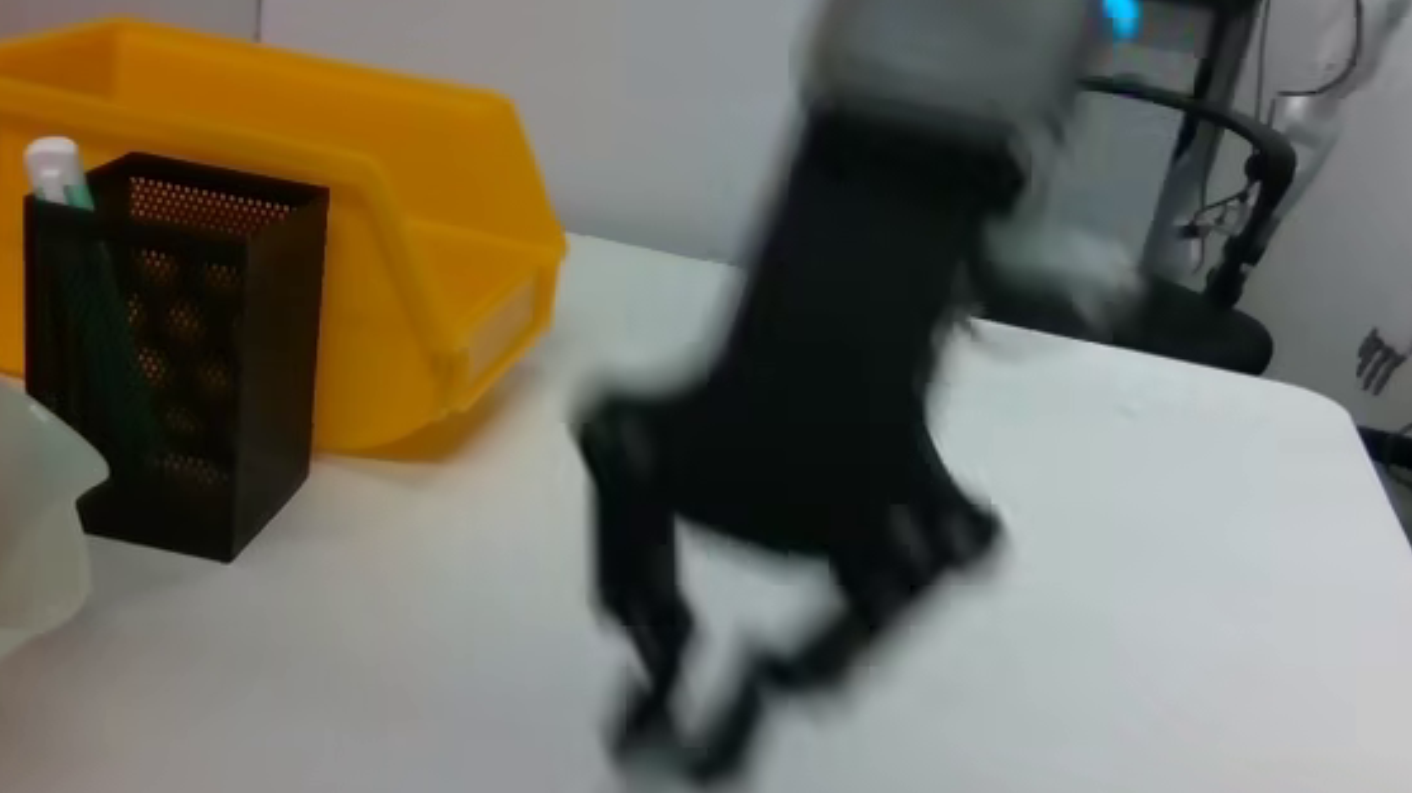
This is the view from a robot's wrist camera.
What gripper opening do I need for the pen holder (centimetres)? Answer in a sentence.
The pen holder is roughly 9.5 cm across.
